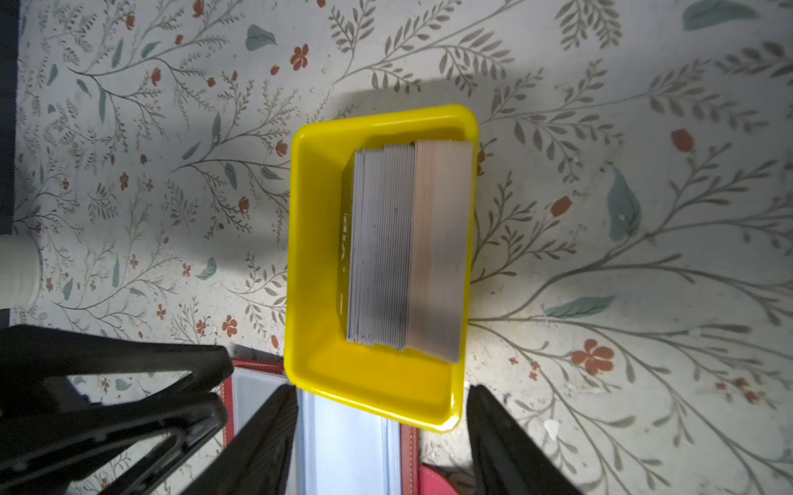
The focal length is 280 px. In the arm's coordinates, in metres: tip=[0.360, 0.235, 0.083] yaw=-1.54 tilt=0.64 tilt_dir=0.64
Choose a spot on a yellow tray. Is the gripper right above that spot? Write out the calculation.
Yellow tray: pixel (403, 385)
Spot straight below the gripper: (434, 343)
Error right in the picture ≈ -0.012 m
Error up in the picture ≈ -0.017 m
Picture right, in the arm's axes = (cos(yaw), sin(yaw)) = (cos(-1.54), sin(-1.54)) = (0.031, -1.000)
Picture up, in the arm's axes = (-sin(yaw), cos(yaw)) = (1.000, 0.031)
Move = error right × picture right + error up × picture up = -0.012 × (0.031, -1.000) + (-0.017) × (1.000, 0.031) = (-0.017, 0.011) m
New position = tip + move = (0.360, 0.235) + (-0.017, 0.011) = (0.343, 0.246) m
Length of the move = √((-0.017)² + 0.011²) = 0.02025 m
Lined up (within 0.02 m)? 0.02025 ≥ 0.02, so no
